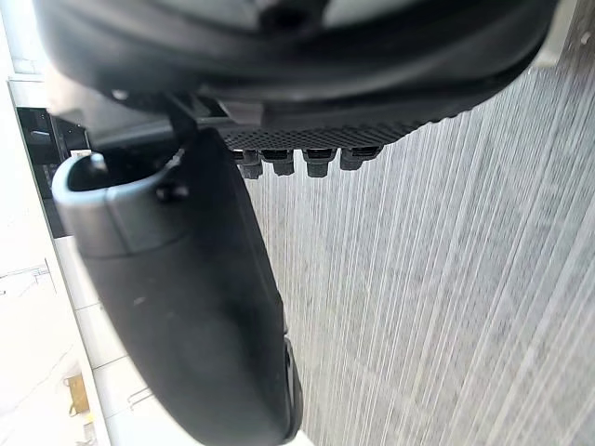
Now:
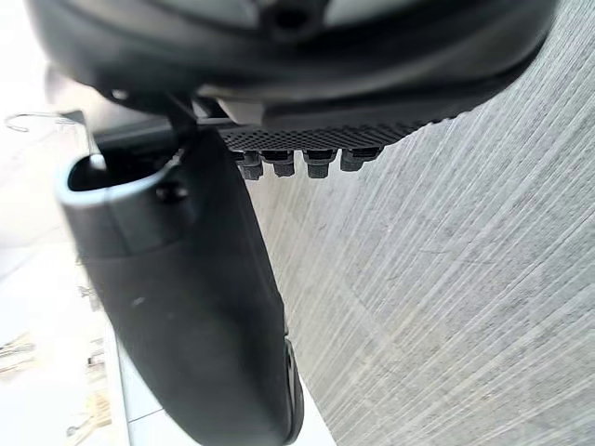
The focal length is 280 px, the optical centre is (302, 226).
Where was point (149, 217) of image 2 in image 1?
on the gripper
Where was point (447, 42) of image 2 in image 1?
on the gripper
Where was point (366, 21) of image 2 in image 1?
on the gripper
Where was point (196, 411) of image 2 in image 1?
on the gripper
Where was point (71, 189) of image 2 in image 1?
on the gripper
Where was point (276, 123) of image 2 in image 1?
on the gripper
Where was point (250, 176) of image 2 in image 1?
on the gripper
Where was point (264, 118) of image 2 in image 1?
on the gripper
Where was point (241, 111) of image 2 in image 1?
on the gripper
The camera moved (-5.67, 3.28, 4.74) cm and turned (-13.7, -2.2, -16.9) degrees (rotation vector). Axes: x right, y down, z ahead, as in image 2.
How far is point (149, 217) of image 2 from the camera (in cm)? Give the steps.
In image 1: it moves with the camera, so can't triangulate
Estimated depth ~ 4.7 cm
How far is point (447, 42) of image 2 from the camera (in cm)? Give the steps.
In image 1: it moves with the camera, so can't triangulate
Estimated depth ~ 5.0 cm
